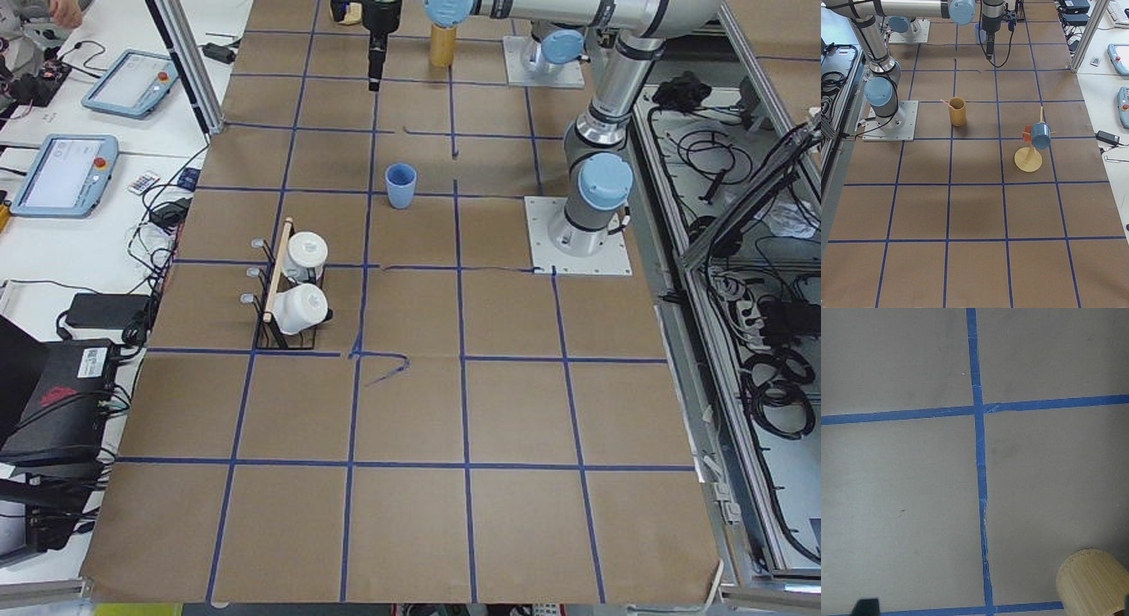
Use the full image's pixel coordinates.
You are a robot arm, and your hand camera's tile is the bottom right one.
Range to the cylinder seen at <1098, 611>?
Roughly 357 millimetres.
Range to the spot at <884, 417>?
Roughly 443 millimetres.
Range to the spot at <858, 517>?
Roughly 463 millimetres.
Range to the spot at <848, 456>?
Roughly 451 millimetres.
Range to the spot at <836, 310>?
Roughly 424 millimetres.
Range to the spot at <840, 387>?
Roughly 438 millimetres.
How far would I have to move to get from the cylinder seen at <1098, 611> to the spot at <1036, 595> in a straight line?
~130 millimetres
how far the spot at <848, 456> from the spot at <934, 399>
Around 118 millimetres.
